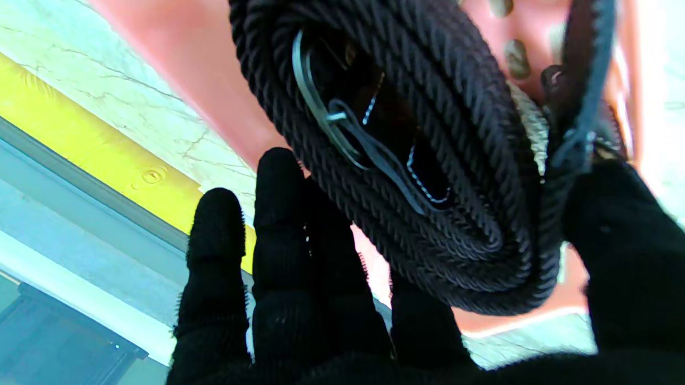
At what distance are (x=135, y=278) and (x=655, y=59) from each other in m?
0.412

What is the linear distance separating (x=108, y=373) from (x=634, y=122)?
16.06 inches

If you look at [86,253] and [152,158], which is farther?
[152,158]

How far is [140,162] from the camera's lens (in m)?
0.367

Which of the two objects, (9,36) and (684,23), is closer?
(684,23)

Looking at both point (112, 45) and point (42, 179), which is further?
point (42, 179)

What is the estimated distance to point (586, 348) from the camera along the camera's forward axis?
28.6 cm

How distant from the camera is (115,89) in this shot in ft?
0.968

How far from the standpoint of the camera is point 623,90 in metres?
0.110

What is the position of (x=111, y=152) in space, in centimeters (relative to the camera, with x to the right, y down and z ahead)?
(-27.0, -4.6, 35.4)

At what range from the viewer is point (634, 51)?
101 millimetres

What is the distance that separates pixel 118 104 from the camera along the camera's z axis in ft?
1.037

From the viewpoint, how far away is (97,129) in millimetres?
358

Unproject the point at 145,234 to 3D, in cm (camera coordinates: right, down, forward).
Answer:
(-21.8, 4.7, 33.7)

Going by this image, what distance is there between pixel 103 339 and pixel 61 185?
0.166m

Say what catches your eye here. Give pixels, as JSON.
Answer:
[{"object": "rolled black braided belt", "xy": [434, 158]}, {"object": "pink box wall", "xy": [200, 76]}]

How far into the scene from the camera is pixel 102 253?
1.016 ft

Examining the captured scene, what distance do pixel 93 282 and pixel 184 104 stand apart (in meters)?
0.199
